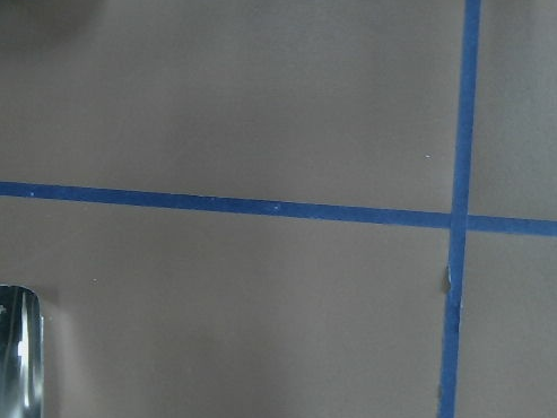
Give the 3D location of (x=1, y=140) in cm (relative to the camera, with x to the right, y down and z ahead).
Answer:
(-19.5, -4.8, 35.8)

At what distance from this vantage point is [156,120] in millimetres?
354

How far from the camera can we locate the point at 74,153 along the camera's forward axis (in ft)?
1.17

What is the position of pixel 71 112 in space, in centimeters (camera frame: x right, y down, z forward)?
(-14.4, -6.7, 35.6)

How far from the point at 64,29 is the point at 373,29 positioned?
21.3 cm

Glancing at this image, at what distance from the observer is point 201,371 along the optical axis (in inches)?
13.79

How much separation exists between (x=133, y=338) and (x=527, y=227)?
27.0cm

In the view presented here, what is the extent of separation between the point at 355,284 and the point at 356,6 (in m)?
0.19

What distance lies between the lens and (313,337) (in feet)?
1.14

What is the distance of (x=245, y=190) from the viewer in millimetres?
352

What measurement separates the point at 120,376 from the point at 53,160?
0.16m

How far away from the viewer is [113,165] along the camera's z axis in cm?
35.5

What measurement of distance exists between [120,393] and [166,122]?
18.8cm

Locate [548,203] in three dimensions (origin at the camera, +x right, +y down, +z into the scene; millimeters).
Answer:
(174, -3, 345)

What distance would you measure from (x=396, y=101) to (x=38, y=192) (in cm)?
25.2

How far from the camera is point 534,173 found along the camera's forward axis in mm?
346

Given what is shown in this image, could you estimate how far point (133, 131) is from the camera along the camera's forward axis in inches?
13.97

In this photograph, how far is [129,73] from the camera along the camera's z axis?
1.167 feet
